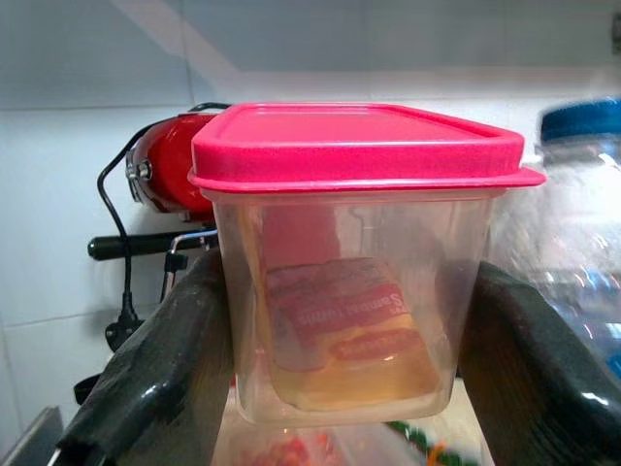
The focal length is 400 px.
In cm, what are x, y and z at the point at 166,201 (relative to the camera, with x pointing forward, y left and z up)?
(40.7, 15.0, 3.3)

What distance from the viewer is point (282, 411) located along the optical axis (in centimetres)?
9.7

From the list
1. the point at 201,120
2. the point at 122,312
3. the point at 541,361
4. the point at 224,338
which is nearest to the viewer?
the point at 541,361

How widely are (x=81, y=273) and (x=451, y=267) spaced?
58.8 centimetres

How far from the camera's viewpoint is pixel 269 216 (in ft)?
0.224

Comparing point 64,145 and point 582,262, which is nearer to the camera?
point 582,262

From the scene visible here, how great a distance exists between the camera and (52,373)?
55.0 cm

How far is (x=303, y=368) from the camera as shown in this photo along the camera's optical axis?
0.304 ft

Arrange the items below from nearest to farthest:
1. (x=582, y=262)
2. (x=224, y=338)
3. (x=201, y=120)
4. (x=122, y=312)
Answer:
1. (x=224, y=338)
2. (x=582, y=262)
3. (x=201, y=120)
4. (x=122, y=312)

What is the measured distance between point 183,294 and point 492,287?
2.35 inches

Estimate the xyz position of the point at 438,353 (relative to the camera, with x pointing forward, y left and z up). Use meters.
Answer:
(0.091, -0.029, -0.028)

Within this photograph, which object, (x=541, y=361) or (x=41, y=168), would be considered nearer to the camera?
(x=541, y=361)

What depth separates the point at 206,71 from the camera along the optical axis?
581 millimetres

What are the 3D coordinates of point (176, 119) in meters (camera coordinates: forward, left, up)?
(0.389, 0.133, 0.112)

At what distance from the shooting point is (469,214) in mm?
72

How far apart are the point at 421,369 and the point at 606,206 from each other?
88 mm

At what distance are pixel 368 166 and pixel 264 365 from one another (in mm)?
53

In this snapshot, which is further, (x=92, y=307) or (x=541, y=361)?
(x=92, y=307)

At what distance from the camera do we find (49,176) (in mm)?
528

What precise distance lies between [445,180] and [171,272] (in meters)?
0.390

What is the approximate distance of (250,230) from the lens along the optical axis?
70 mm

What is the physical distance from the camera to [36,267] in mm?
533

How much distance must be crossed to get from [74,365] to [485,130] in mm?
639
